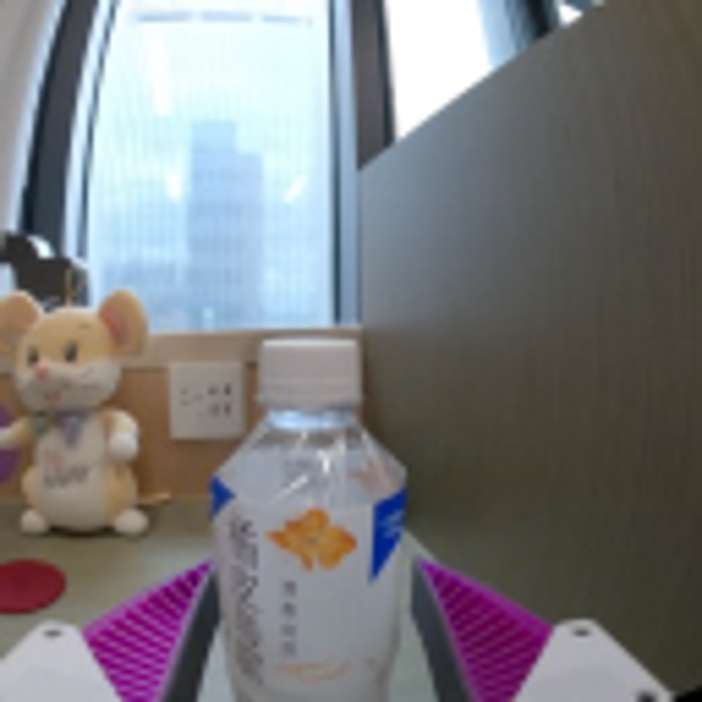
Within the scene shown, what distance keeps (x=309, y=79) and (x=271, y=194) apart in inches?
15.12

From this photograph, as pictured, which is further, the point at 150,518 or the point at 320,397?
the point at 150,518

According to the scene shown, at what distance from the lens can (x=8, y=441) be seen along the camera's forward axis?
408 millimetres

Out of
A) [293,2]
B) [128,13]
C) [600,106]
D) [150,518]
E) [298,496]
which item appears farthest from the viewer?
[293,2]

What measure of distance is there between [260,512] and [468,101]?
1.055 ft

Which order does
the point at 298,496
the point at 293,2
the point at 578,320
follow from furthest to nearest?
the point at 293,2
the point at 578,320
the point at 298,496

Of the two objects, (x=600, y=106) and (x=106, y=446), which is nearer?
(x=600, y=106)

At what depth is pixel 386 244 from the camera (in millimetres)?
502

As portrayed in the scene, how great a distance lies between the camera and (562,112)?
0.740 ft

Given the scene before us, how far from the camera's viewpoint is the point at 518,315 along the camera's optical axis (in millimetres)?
295

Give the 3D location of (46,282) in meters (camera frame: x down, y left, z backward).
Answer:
(-0.094, 0.388, -0.525)

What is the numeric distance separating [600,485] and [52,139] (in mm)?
1204

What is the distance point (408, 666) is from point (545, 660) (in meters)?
0.227

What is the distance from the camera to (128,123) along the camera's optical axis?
3.472 feet

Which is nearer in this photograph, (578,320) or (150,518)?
(578,320)

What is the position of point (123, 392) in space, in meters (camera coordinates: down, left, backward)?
(0.046, 0.262, -0.511)

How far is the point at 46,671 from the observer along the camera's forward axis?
6.7 centimetres

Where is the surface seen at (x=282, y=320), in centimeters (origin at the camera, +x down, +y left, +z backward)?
(-8.1, 17.9, -125.6)

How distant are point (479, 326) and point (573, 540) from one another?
0.545 feet

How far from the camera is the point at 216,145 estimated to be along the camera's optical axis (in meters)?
1.151

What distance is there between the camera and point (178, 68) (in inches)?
42.73

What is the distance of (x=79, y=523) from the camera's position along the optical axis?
0.409m

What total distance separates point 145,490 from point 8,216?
65.8 centimetres
